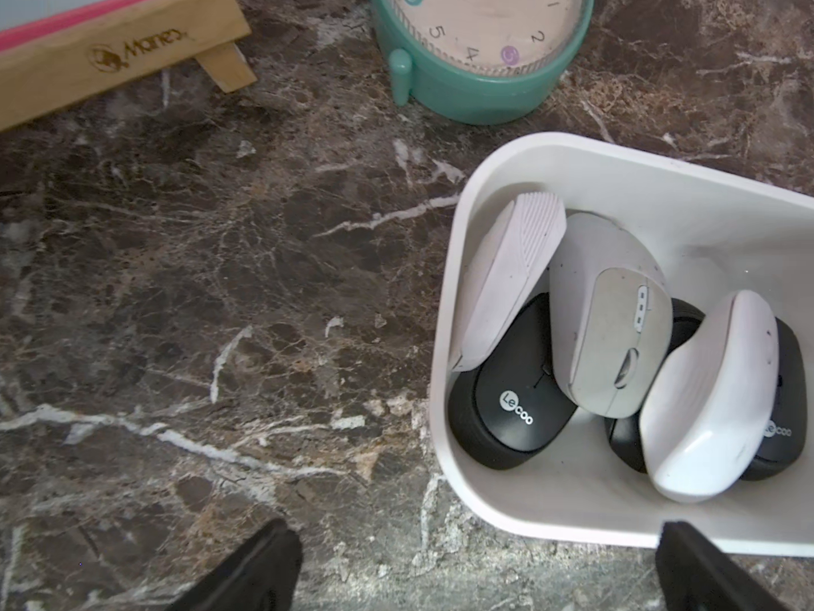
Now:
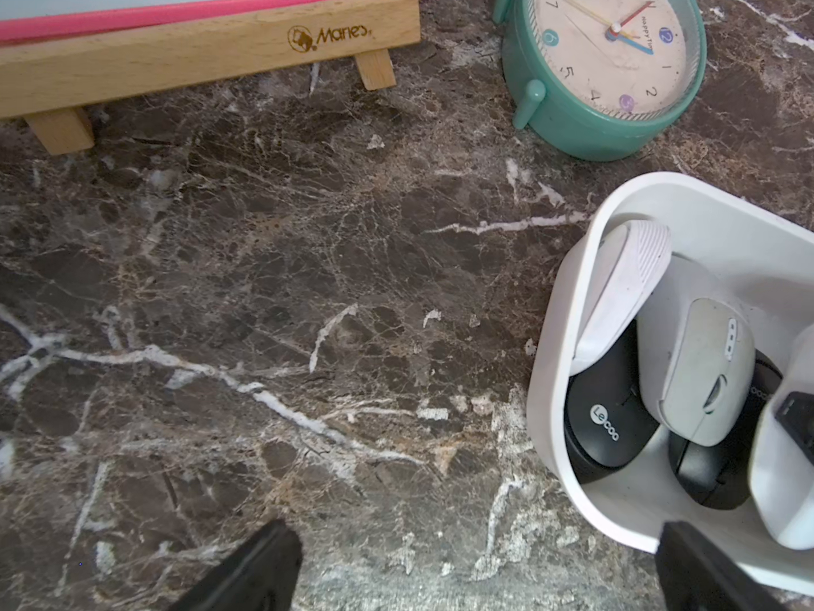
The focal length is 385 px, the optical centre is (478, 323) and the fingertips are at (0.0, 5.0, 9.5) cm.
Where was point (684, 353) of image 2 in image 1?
[590, 331]
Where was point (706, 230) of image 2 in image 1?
[606, 186]
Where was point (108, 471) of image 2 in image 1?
[23, 535]
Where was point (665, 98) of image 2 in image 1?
[552, 42]
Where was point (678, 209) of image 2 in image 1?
[570, 170]
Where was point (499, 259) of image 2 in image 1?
[399, 251]
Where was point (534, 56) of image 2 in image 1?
[391, 23]
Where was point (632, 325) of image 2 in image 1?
[537, 306]
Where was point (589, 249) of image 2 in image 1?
[455, 239]
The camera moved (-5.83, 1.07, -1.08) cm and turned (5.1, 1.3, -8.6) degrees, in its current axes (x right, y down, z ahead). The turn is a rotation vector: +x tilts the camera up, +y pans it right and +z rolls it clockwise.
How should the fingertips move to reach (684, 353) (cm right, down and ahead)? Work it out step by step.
Same point in image 1: (590, 331)
Lens distortion: small
Corrected for the turn = (590, 331) rotated by (-5.1, -1.3, 8.6) degrees = (576, 381)
Shift in x = 576 − 684 = -108 px
Pixels from centre = 576 − 478 = 98 px
Depth = (focal length × move right − pixels from centre × move ahead) ÷ shift = (385 × (-5.83) − 98 × (-1.08)) ÷ (-108) = (-2244.55 − (-105.84)) ÷ (-108) = -2138.71 ÷ (-108) = 19.8 cm
Right of the camera = (x − centre x) × depth ÷ focal length = (684 − 478) × 19.8 ÷ 385 = 10.6 cm
Down from the camera = (y − centre y) × depth ÷ focal length = (353 − 323) × 19.8 ÷ 385 = 1.5 cm
From the fingertips = (right, down, depth) − fingertips = (10.6, 1.5, 19.8) − (0.0, 5.0, 9.5) = (10.6, -3.5, 10.3) cm
If I closed now, would that point be between the fingertips? no
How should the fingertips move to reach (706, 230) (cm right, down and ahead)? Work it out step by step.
Same point in image 1: (606, 186)
Lens distortion: small
Corrected for the turn = (606, 186) rotated by (-5.1, -1.3, 8.6) degrees = (609, 243)
Shift in x = 609 − 706 = -97 px
Pixels from centre = 609 − 478 = 131 px
Depth = (focal length × move right − pixels from centre × move ahead) ÷ shift = (385 × (-5.83) − 131 × (-1.08)) ÷ (-97) = (-2244.55 − (-141.48)) ÷ (-97) = -2103.07 ÷ (-97) = 21.7 cm
Right of the camera ≈ 13.0 cm
Down from the camera ≈ -4.9 cm
From the fingertips = (right, down, depth) − fingertips = (13.0, -4.9, 21.7) − (0.0, 5.0, 9.5) = (13.0, -9.9, 12.2) cm
If I closed now, would that point be between the fingertips? no
